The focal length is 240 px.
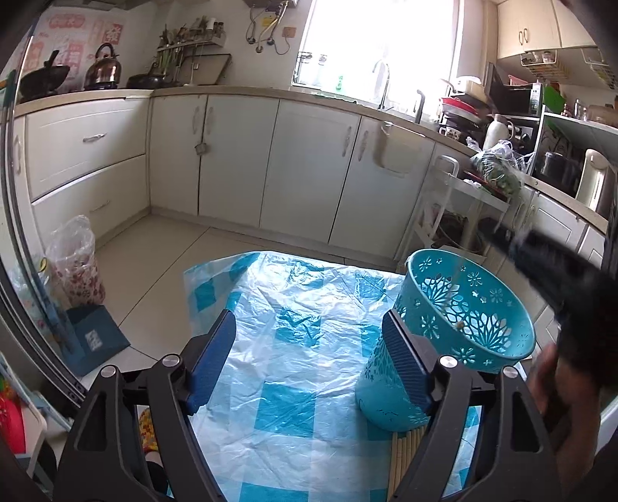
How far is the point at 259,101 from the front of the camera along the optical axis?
0.907m

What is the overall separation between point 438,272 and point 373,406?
144 mm

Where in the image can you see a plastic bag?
[75,262]

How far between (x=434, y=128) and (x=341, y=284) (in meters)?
1.494

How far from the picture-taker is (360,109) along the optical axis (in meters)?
0.891

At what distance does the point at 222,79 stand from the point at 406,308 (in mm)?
1760

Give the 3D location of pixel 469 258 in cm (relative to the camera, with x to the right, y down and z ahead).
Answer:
(74.0, 3.2, 90.7)

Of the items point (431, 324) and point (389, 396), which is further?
point (389, 396)

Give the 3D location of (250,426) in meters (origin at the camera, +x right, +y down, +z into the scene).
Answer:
(-0.051, 0.159, 0.168)

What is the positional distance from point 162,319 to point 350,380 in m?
0.730

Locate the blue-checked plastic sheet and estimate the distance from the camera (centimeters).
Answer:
[293,347], 26.0 centimeters

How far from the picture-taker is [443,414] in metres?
0.047

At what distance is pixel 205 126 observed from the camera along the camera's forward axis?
0.972 meters

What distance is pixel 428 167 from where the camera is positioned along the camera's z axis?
974 millimetres

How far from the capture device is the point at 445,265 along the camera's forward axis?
0.670 ft

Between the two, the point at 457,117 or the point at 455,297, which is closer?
the point at 455,297

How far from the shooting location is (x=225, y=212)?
1.207 meters

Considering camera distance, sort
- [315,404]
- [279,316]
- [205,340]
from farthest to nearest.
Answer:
[279,316], [315,404], [205,340]

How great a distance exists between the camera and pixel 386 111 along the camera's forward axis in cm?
127.9

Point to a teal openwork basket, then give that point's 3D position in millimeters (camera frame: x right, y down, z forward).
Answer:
(469, 320), at (169, 73, 199)
